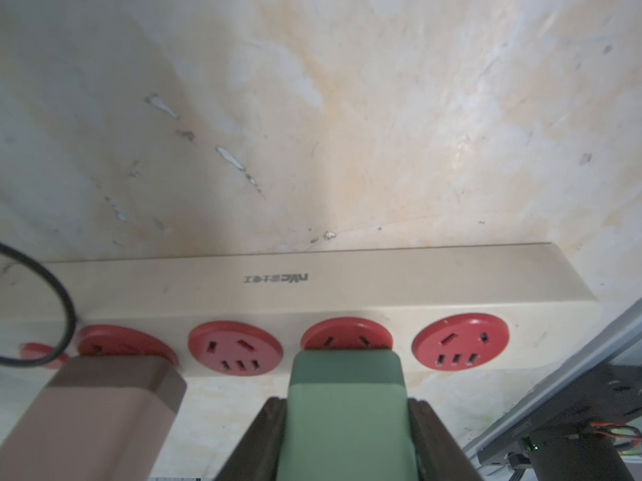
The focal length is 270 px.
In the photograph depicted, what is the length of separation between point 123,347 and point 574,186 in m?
0.16

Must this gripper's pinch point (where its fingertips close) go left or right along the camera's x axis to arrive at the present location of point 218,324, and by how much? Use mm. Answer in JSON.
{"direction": "left", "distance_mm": 39}

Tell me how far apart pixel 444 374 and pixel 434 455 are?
0.13 meters

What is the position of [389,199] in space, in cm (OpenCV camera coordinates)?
(2.4, -1.3, 9.1)

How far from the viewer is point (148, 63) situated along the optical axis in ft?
0.23

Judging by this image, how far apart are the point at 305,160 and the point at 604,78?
3.20 inches

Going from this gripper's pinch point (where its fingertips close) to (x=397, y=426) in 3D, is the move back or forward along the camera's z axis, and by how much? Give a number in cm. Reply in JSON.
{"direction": "back", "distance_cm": 2.2}

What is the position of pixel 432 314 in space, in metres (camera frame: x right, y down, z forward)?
(0.037, 0.023, 0.085)

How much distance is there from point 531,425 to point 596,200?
20.7 centimetres

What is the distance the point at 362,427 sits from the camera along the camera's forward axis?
71mm

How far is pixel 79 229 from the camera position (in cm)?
10.2

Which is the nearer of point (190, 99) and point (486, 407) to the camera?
point (190, 99)

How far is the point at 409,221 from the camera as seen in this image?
9.6 cm

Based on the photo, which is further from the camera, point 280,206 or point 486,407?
point 486,407

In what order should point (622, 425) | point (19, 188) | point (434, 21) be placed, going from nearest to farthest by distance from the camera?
point (434, 21), point (19, 188), point (622, 425)

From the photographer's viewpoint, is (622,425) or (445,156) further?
(622,425)

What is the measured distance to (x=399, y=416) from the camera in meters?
0.07

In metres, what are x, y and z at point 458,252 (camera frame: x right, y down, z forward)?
(0.053, 0.005, 0.100)

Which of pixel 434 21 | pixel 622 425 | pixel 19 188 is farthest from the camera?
pixel 622 425

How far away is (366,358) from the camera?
0.279ft

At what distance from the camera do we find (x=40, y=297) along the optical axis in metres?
0.10

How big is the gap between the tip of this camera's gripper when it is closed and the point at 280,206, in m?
0.07

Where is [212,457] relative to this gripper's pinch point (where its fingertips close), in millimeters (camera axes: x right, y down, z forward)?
(-127, 174, 208)

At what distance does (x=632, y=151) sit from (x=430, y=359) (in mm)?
89

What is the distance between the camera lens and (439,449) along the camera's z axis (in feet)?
0.21

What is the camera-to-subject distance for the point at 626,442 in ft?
0.52

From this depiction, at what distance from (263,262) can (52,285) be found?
0.06m
